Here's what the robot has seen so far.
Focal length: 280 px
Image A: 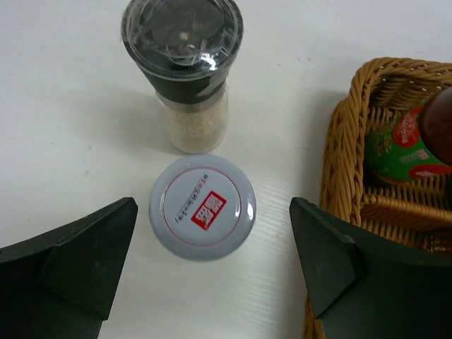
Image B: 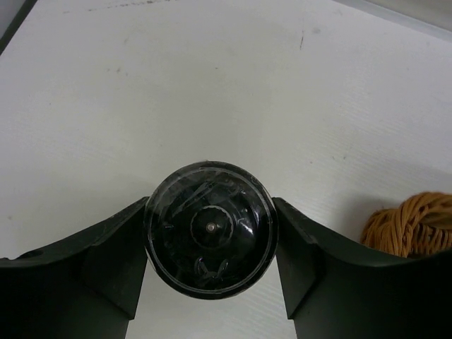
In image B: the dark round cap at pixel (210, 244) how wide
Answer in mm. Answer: 60 millimeters
